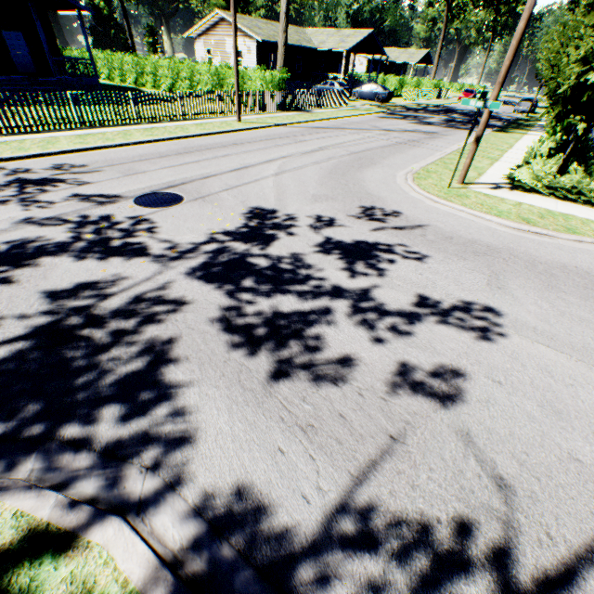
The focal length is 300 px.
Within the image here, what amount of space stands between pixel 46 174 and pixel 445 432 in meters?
10.8

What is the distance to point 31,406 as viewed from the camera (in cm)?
289

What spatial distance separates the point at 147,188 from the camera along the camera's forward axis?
25.2ft

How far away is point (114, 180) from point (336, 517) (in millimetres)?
9118

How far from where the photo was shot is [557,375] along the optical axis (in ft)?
12.1

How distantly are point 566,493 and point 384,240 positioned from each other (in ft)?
15.4

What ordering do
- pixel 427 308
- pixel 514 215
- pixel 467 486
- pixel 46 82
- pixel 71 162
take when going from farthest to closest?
pixel 46 82, pixel 71 162, pixel 514 215, pixel 427 308, pixel 467 486

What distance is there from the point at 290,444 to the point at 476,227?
694cm

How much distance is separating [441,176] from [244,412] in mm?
10534

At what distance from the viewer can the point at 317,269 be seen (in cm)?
519

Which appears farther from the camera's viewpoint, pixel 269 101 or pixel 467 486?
pixel 269 101

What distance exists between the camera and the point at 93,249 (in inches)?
205

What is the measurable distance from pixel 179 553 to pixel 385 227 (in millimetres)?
6438

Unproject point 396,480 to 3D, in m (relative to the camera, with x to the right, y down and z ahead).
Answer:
(0.88, 1.62, 2.62)

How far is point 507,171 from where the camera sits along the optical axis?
11.6 metres

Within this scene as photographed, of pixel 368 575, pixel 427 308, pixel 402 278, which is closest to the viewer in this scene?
pixel 368 575

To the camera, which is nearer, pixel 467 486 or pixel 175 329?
pixel 467 486

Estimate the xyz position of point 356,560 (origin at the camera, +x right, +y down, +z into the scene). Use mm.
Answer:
(440, 1933, 2182)

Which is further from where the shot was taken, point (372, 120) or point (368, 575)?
point (372, 120)

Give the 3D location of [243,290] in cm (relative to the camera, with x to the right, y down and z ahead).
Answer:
(-82, -11, 458)

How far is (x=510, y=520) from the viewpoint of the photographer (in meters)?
2.42

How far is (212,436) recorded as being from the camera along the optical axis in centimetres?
279

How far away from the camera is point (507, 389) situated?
137 inches
